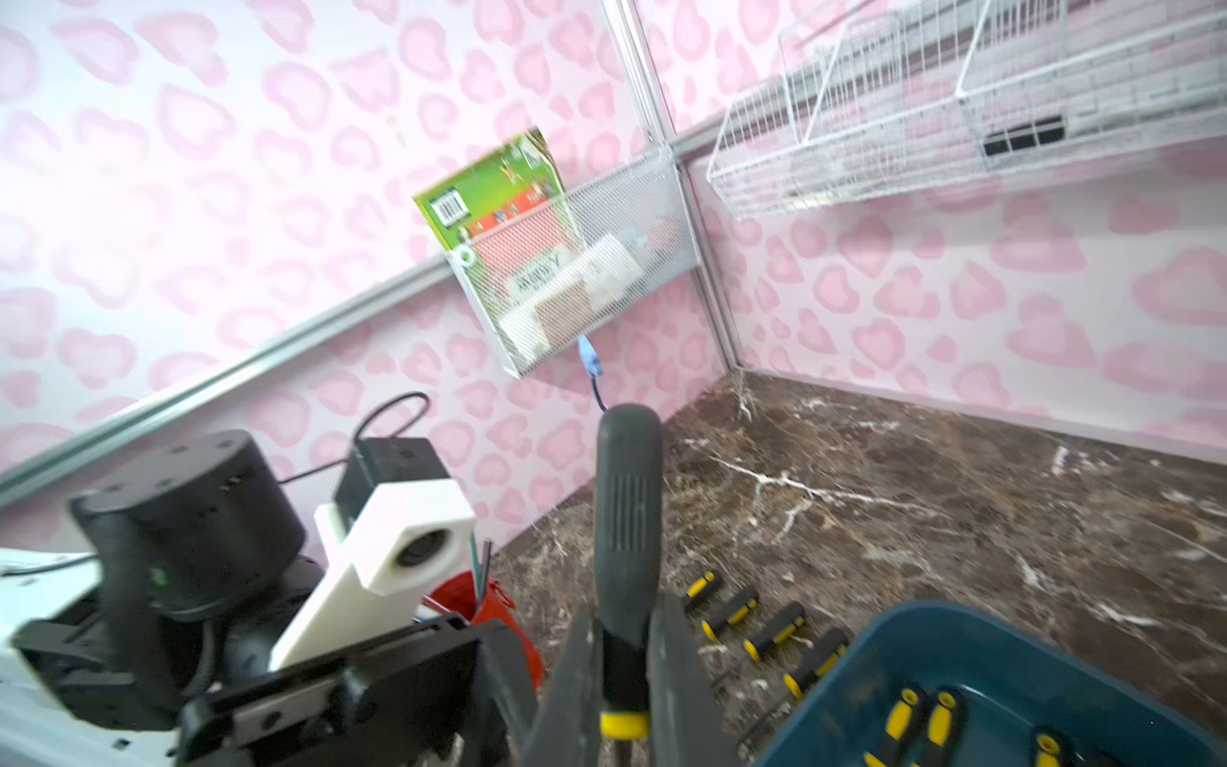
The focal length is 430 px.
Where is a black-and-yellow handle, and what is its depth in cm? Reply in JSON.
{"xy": [730, 613], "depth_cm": 40.4}
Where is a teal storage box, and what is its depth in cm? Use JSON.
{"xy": [935, 643], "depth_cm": 29.5}
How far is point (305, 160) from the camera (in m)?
0.542
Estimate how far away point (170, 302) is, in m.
0.508
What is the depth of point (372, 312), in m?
0.566
